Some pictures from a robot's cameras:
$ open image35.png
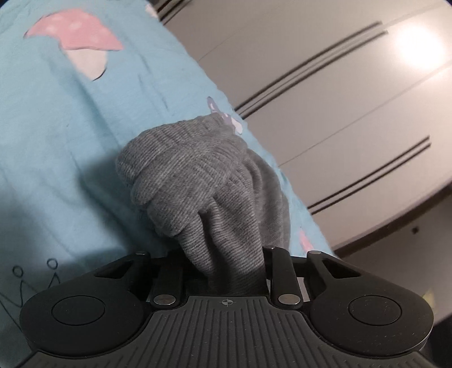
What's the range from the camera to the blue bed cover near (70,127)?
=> 11.0 centimeters from the camera.
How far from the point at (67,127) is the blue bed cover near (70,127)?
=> I'd say 0.3 centimeters.
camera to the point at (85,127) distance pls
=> It's about 12.4 centimeters away.
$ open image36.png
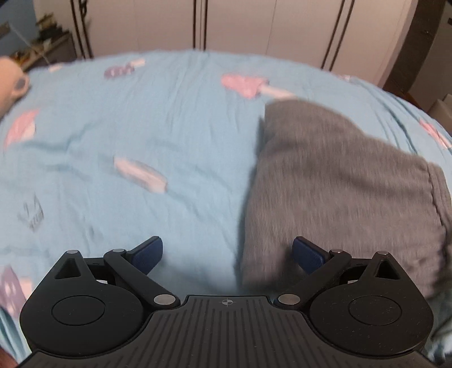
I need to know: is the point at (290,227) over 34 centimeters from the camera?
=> No.
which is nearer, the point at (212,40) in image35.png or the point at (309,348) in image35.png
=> Closer: the point at (309,348) in image35.png
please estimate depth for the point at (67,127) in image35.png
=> Its depth is about 10.7 centimeters.
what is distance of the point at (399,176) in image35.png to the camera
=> That's 112.7 centimeters.
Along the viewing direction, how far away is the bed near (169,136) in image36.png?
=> Maybe 28.2 centimeters.
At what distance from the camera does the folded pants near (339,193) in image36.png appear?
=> The folded pants near (339,193) in image36.png sits about 18.2 centimeters away.
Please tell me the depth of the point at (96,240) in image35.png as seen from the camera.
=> Around 10.4 centimeters.
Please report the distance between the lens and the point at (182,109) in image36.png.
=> I'd estimate 31.5 centimeters.
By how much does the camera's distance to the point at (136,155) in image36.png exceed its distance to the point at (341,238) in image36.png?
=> The point at (136,155) in image36.png is farther by 10.2 centimeters.
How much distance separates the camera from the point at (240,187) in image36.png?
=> I'd say 24.7 centimeters.
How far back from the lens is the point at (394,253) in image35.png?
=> That's 191.7 centimeters.
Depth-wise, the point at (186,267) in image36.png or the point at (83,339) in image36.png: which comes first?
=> Going with the point at (83,339) in image36.png.
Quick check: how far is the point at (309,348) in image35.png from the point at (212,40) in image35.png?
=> approx 129.4 centimeters
